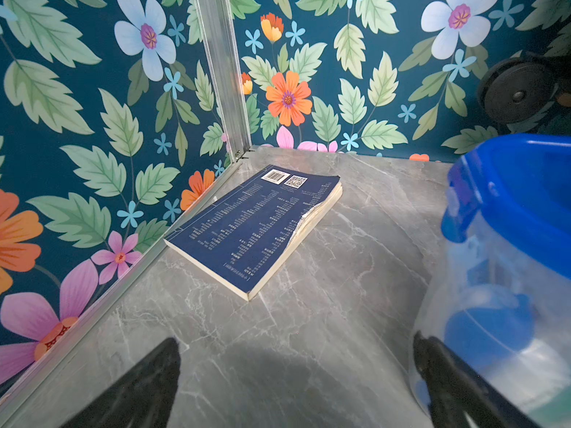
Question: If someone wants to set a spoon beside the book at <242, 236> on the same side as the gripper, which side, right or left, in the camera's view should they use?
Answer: Right

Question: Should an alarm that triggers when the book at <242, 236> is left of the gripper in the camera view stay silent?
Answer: No

